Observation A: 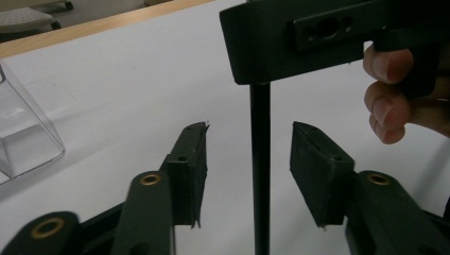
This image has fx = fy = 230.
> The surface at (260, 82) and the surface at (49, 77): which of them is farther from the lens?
The surface at (49, 77)
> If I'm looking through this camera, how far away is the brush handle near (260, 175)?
3.1 in
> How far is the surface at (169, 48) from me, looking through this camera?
13.8 in
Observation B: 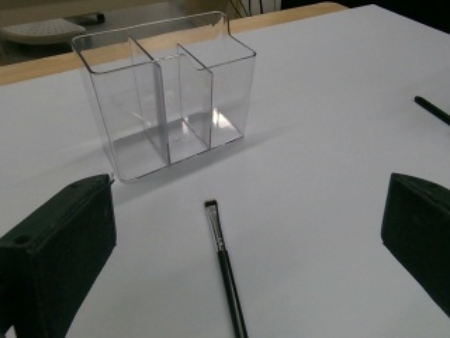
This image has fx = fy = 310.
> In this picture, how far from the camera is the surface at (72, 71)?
14.8 in
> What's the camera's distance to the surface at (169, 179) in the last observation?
10.3 in
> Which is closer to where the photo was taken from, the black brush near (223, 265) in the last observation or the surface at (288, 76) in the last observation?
The black brush near (223, 265) in the last observation
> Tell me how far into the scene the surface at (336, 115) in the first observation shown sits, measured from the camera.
10.6 in
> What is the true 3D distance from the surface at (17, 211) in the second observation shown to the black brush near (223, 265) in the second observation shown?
6.4 in
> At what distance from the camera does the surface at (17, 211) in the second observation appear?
9.0 in
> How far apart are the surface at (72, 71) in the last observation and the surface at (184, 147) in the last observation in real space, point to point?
8.6 in
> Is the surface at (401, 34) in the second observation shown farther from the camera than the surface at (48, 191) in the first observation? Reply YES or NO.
YES
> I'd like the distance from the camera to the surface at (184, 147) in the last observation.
10.4 in
